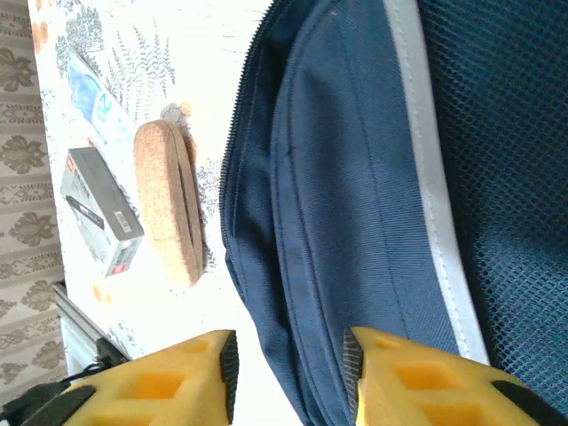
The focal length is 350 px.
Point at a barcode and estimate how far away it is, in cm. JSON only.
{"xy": [119, 215], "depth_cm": 40.8}
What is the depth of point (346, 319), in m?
0.143
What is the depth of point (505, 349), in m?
0.111
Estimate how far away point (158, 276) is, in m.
0.408
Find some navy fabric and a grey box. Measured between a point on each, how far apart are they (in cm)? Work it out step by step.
Navy fabric: at (322, 216), depth ≈ 13.9 cm
Grey box: at (111, 230), depth ≈ 39.2 cm
Offset across the image ≈ 21.5 cm
Depth offset = 39.2 - 13.9 = 25.3 cm
Distance = sqrt(offset across the image^2 + depth offset^2) = sqrt(21.5^2 + 25.3^2) = 33.2 cm
